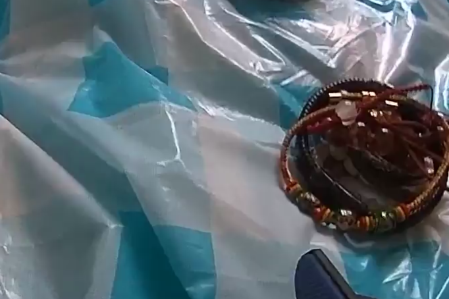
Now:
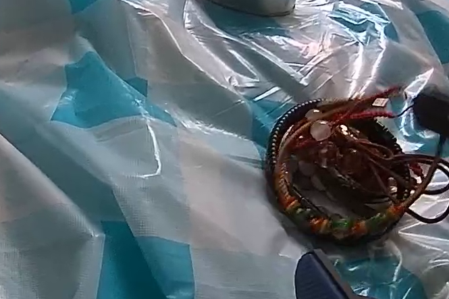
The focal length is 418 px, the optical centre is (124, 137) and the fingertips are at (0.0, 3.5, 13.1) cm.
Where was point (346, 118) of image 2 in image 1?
[377, 99]
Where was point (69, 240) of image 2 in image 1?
[85, 232]
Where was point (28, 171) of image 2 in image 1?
[44, 163]
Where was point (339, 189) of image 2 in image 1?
[373, 172]
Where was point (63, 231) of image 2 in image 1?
[78, 222]
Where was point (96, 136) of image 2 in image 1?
[114, 124]
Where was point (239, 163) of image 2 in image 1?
[266, 149]
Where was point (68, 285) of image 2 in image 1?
[82, 279]
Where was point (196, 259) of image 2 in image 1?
[218, 249]
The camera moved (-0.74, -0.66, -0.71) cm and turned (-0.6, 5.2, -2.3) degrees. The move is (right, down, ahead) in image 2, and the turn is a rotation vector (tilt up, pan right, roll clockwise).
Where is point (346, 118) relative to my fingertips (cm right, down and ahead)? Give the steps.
In image 1: (377, 99)
Lens distortion: too large to triangulate
Depth ≈ 19.1 cm
Right of the camera ≈ 11.3 cm
Down from the camera ≈ -1.0 cm
From the fingertips = (right, down, depth) - fingertips = (11.3, -1.0, 19.1) - (0.0, 3.5, 13.1) = (11.3, -4.5, 6.0) cm
If I closed now, would that point be between the fingertips? no
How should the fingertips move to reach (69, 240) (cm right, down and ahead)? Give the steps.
In image 1: (85, 232)
Lens distortion: small
With the camera's turn undone = (85, 232) rotated by (0.6, -5.2, 2.3) degrees = (43, 226)
Disparity in x = 43 - 69 = -26 px
Pixels from centre = 43 - 124 = -81 px
Depth = (focal length × move right - pixels from centre × move ahead) / disparity = (418 × (-0.74) - (-81) × (-0.71)) / (-26) = (-309.32 - 57.51) / (-26) = -366.83 / (-26) = 14.1 cm
Right of the camera = (x - centre x) × depth / focal length = (69 - 124) × 14.1 / 418 = -1.9 cm
Down from the camera = (y - centre y) × depth / focal length = (240 - 137) × 14.1 / 418 = 3.5 cm
From the fingertips = (right, down, depth) - fingertips = (-1.9, 3.5, 14.1) - (0.0, 3.5, 13.1) = (-1.9, 0.0, 1.0) cm
If I closed now, would that point be between the fingertips? maybe
